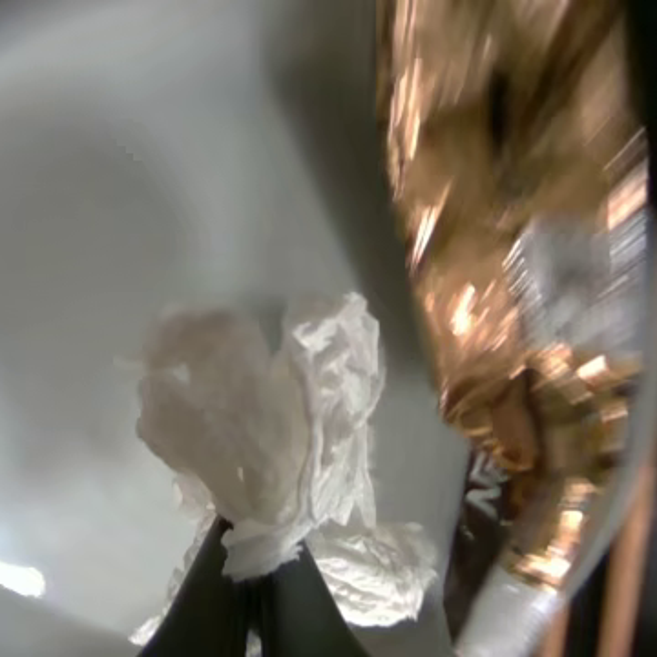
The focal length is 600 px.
Cam view up-or-down from the gripper's centerline for the plate at pixel column 90, row 163:
Up
remaining end effector advance to the plate at pixel column 90, row 163:
4.3 cm
required lateral move for the plate at pixel column 90, row 163:
Left
